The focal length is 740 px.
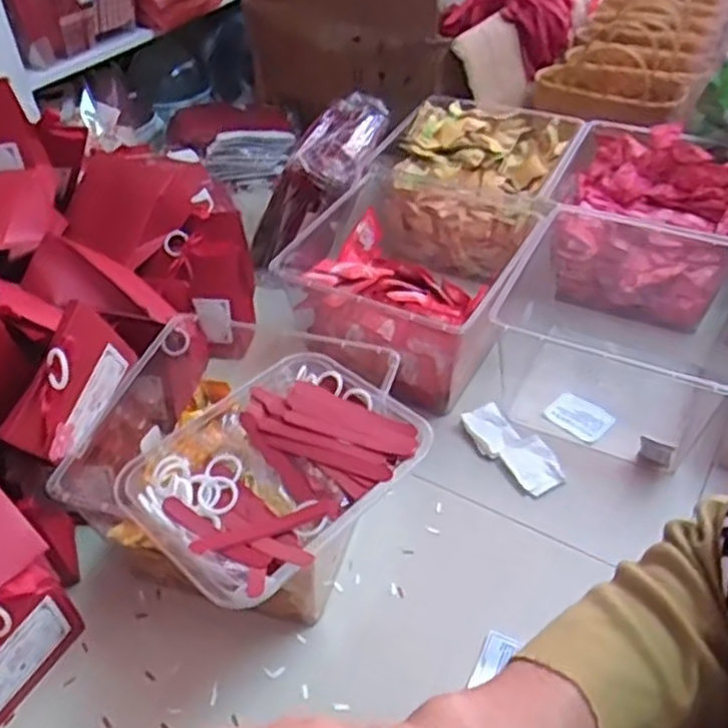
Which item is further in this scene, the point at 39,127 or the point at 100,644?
the point at 39,127

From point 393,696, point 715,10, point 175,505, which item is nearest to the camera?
point 175,505

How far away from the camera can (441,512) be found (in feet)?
3.120

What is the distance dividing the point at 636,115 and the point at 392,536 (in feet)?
3.259

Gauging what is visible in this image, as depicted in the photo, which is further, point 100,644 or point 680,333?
point 680,333

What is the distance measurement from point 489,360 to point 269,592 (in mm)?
521

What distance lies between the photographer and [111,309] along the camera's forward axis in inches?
35.70

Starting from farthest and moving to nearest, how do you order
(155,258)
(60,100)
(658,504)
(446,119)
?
(60,100), (446,119), (155,258), (658,504)

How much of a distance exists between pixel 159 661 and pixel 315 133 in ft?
2.669

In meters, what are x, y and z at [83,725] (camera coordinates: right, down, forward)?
(-0.291, 0.375, 0.769)

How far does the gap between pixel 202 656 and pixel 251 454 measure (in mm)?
258

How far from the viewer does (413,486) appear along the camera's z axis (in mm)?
977

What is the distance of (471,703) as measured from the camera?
0.284 meters

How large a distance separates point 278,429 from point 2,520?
10.58 inches

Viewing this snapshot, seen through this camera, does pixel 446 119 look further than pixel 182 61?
No

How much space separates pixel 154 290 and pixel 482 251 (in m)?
0.542

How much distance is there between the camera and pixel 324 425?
725 mm

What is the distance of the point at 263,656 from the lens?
82.1 cm

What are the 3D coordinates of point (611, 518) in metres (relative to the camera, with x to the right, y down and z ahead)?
(0.313, 0.196, 0.938)

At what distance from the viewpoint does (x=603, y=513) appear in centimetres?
94.4

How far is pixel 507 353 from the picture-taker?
3.433 feet

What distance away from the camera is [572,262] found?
1.190 m

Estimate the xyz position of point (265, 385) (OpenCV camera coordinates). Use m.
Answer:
(-0.107, 0.023, 0.804)
